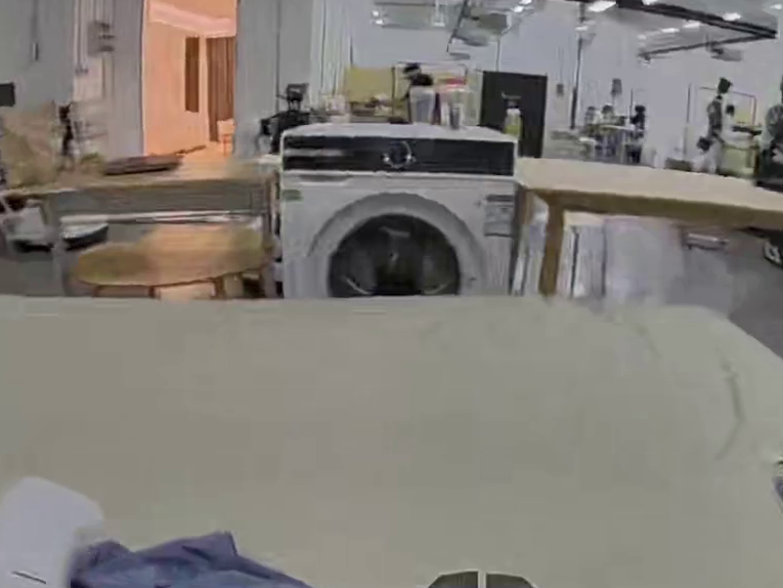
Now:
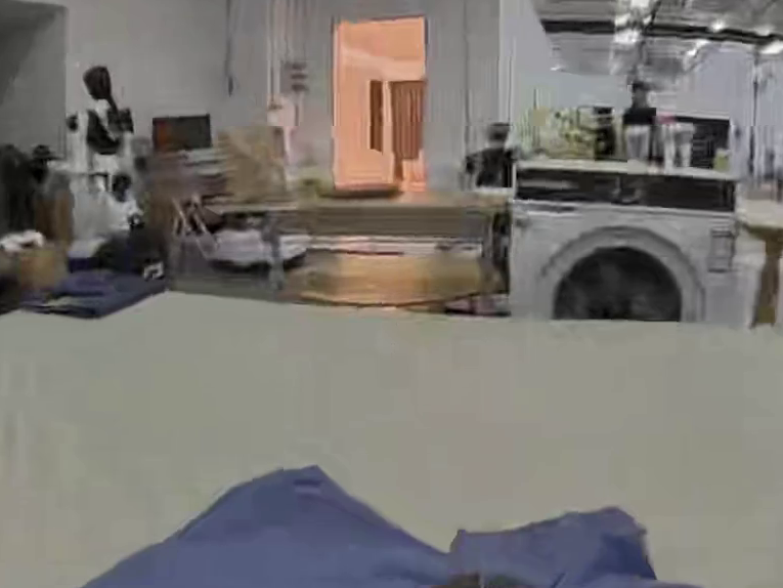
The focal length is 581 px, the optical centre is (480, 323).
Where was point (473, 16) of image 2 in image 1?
out of view
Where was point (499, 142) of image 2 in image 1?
[296, 104]
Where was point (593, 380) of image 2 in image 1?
[325, 370]
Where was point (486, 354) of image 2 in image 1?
[224, 345]
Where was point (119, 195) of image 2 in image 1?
out of view
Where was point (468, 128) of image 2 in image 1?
[278, 87]
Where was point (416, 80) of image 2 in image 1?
[229, 38]
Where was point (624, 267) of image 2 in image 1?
[411, 231]
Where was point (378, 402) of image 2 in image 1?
[99, 410]
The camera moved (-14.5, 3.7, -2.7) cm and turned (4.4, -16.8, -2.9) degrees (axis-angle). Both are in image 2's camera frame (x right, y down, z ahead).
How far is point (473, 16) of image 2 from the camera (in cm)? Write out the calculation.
In image 1: out of view, so can't triangulate
Depth by eye ≈ 585.4 cm
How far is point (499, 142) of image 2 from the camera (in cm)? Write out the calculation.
In image 1: (296, 104)
Lens distortion: too large to triangulate
Depth by eye ≈ 286.2 cm
